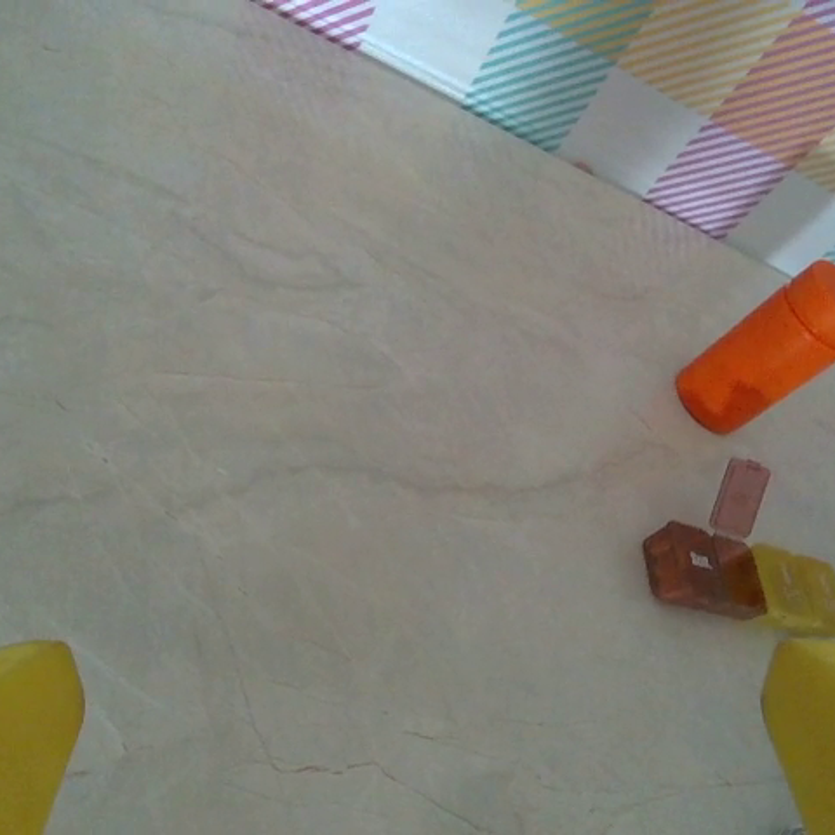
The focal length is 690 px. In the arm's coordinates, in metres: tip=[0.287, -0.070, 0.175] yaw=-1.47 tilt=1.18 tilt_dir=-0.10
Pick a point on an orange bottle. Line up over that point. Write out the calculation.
Orange bottle: at (821, 313)
Where the gripper would land: below the image
Offset right in the image ≈ 0.261 m
Offset up in the image ≈ 0.241 m
Image right, in the arm's axes = (cos(yaw), sin(yaw)) = (cos(-1.47), sin(-1.47)) = (0.101, -0.995)
Image up, in the arm's axes = (-sin(yaw), cos(yaw)) = (0.995, 0.101)
Move = offset right × image right + offset up × image up = 0.261 × (0.101, -0.995) + 0.241 × (0.995, 0.101) = (0.266, -0.235) m
Goal = tip + move = (0.287, -0.070) + (0.266, -0.235) = (0.553, -0.305) m
Distance to move = √(0.266² + (-0.235)²) = 0.355 m
Lined up already (within 0.02 m)? 0.355 ≥ 0.02, so no
